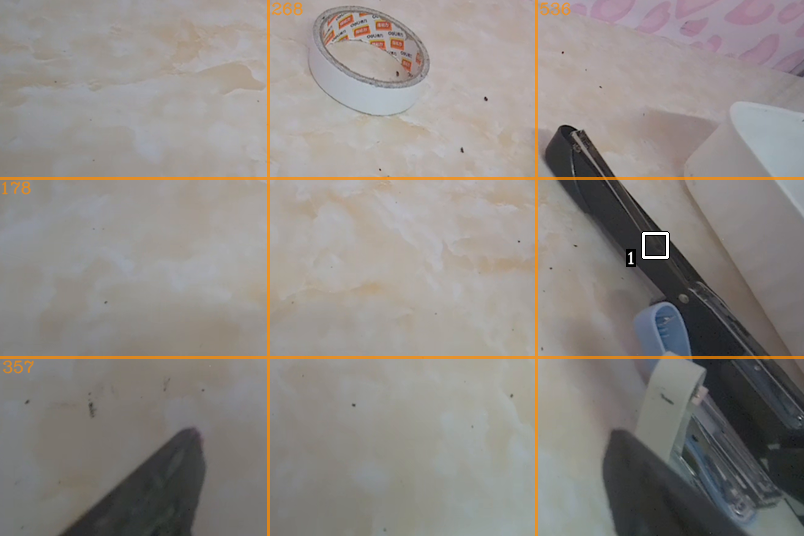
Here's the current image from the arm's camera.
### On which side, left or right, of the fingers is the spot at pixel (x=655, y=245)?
right

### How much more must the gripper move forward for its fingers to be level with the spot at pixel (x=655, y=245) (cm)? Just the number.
18.2

